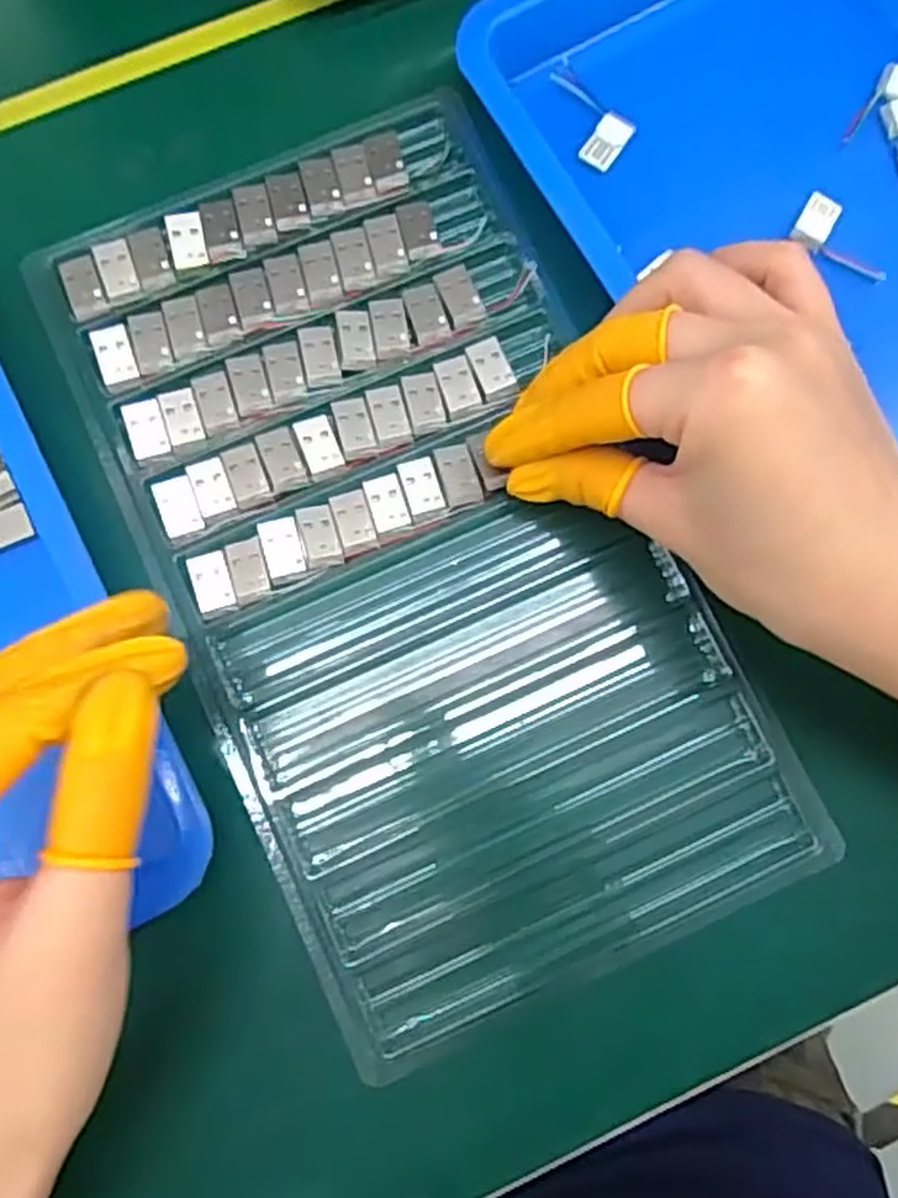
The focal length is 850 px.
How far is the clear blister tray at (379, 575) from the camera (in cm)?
28.3
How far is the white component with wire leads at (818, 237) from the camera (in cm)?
29.6
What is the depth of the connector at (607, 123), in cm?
29.9
